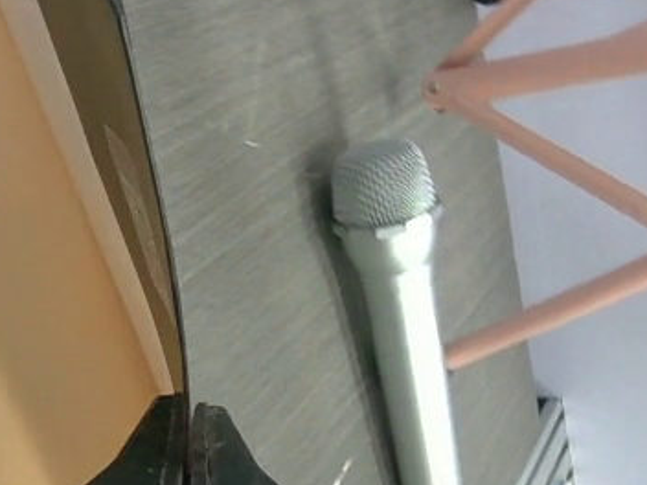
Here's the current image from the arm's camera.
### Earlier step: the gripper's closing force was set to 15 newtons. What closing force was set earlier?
The closing force was set to 15 newtons.

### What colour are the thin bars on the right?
The bars on the right are a pinkish-orange colour.

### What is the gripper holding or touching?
The gripper seems to be holding the edge of a thin, flat orange and brown item.

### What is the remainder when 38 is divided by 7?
The remainder is 3.

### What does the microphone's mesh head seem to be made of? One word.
Metal

### From where this photo was taken, how far away is the point at (620,59) (inches)?
15.2

